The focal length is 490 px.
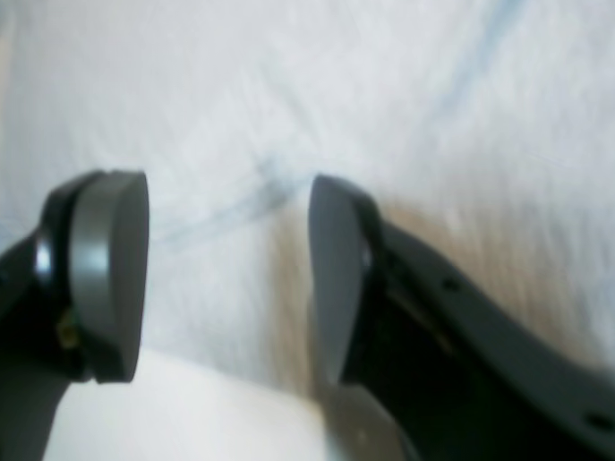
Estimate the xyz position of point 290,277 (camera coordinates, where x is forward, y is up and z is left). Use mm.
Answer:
(222, -21, 9)

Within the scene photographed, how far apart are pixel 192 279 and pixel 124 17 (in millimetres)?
200

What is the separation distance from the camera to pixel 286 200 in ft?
0.751

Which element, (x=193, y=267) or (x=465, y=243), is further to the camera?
(x=193, y=267)

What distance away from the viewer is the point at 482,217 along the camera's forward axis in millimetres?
177

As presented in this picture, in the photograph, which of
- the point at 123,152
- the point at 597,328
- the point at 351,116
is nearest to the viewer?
the point at 597,328

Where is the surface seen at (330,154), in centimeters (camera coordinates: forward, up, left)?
(21.6, 3.2, -0.9)

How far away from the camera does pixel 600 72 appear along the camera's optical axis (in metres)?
0.162

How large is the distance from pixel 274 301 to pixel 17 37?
16.77 inches

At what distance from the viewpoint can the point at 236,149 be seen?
252 mm

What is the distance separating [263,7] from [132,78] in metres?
0.117

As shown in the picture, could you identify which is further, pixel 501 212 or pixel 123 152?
pixel 123 152

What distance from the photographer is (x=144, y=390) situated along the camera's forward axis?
280 mm

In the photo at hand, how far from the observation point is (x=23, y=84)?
43.4cm

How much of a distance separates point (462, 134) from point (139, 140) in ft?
0.672

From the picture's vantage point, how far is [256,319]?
232 mm

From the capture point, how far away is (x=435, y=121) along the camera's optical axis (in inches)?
7.51

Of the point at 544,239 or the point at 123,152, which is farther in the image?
the point at 123,152

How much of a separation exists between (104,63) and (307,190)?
219 millimetres

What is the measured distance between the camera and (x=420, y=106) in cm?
19.5

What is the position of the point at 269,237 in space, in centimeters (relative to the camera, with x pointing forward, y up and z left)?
(23.3, -0.3, 1.9)

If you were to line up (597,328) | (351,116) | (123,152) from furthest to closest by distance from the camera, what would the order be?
(123,152)
(351,116)
(597,328)

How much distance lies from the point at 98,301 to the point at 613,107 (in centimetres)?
15.4
